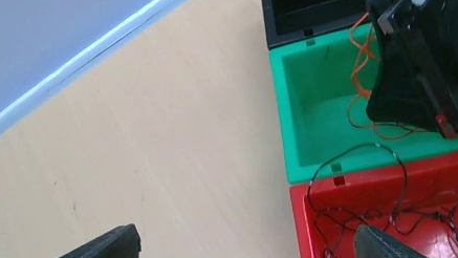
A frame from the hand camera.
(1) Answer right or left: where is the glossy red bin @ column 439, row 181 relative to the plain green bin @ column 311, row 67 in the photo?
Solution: Right.
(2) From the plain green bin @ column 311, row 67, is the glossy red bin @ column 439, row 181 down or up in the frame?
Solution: Down.
